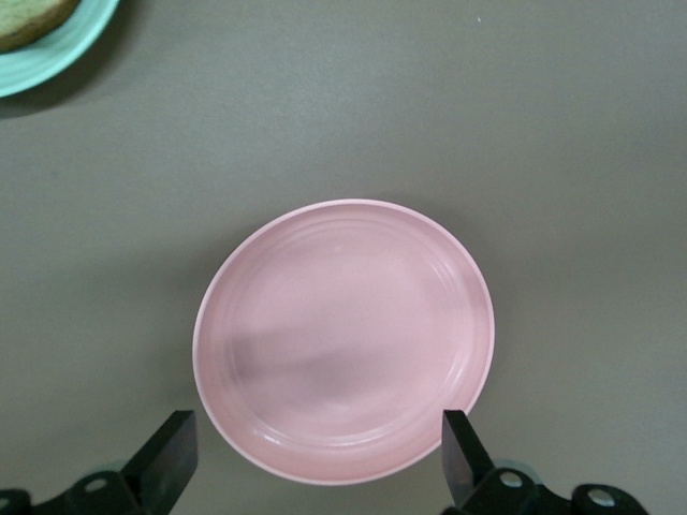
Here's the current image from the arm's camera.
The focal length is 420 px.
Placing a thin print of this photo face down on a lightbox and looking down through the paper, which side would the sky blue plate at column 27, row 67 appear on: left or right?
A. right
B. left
A
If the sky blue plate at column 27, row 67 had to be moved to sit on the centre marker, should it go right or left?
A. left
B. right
B
